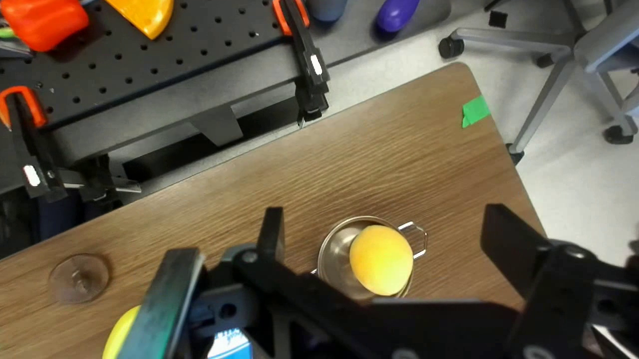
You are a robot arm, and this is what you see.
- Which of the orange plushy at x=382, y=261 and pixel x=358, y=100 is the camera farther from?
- Of the orange plushy at x=382, y=261 and pixel x=358, y=100, the one with the larger depth is pixel x=358, y=100.
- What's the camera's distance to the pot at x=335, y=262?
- The depth of the pot at x=335, y=262 is 393mm.
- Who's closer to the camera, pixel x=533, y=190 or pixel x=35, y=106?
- Between pixel x=533, y=190 and pixel x=35, y=106, the one more in the foreground is pixel x=35, y=106.
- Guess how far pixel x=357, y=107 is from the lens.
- From the lens, pixel x=357, y=107 is about 408mm away.
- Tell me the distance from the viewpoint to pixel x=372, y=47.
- The range from the camera to pixel x=372, y=47 is 395mm.
